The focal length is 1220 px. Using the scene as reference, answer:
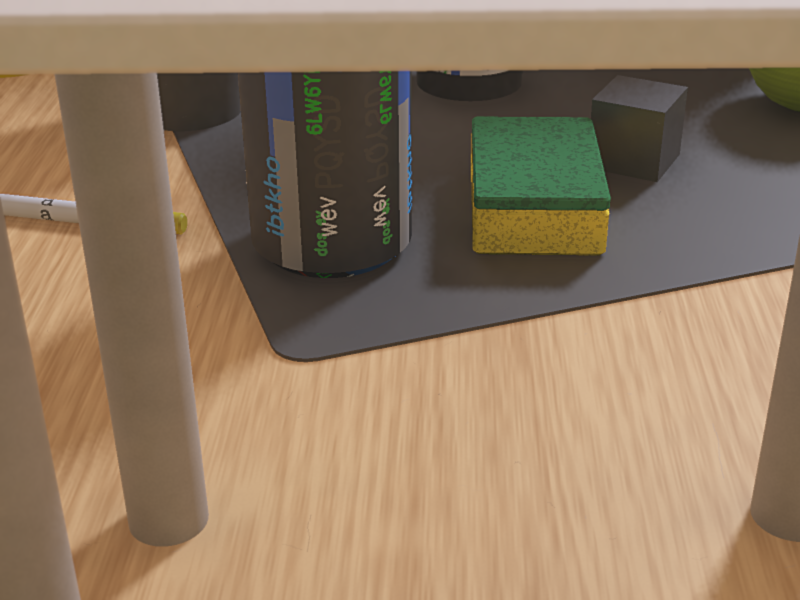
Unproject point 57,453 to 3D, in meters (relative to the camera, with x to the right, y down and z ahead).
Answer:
(-0.117, 0.052, 0.417)

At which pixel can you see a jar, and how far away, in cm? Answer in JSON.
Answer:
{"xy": [328, 168], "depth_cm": 48.1}

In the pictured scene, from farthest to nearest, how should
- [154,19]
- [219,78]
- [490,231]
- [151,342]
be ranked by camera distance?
1. [219,78]
2. [490,231]
3. [151,342]
4. [154,19]

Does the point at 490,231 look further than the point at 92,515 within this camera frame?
Yes

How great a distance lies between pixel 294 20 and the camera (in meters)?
0.158

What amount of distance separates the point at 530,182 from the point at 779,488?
198 mm

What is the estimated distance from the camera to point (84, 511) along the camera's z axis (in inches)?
15.43

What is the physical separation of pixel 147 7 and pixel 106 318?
0.616 ft

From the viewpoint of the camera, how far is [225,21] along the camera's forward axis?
6.21 inches

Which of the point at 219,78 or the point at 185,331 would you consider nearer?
the point at 185,331

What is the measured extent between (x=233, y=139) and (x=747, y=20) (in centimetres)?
49.9

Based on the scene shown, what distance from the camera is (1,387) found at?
198 mm

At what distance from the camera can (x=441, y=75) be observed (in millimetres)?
676

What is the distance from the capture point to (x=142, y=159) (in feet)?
1.028

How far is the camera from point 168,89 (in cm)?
63.1

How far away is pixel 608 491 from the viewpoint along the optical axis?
0.398 m

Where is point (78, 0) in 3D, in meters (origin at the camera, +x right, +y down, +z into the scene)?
(-0.043, -0.040, 0.163)

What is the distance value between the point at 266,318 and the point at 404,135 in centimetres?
9.3
